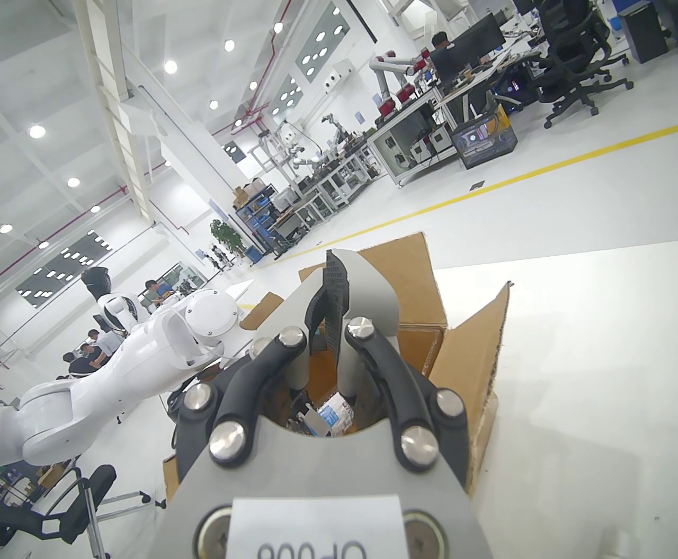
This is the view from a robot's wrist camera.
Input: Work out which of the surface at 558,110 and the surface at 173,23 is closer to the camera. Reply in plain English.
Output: I'd say the surface at 558,110.
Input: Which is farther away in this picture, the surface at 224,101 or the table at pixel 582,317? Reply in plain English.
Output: The surface at 224,101 lies farther out.
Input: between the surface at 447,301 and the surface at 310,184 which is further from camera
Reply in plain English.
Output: The farther one is the surface at 310,184.
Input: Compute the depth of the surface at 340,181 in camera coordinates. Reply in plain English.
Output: Looks like 5.65 meters.
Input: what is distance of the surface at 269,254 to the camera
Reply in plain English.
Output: 6.71 meters from the camera.
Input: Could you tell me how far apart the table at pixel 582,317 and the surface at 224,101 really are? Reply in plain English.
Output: About 8.89 meters.
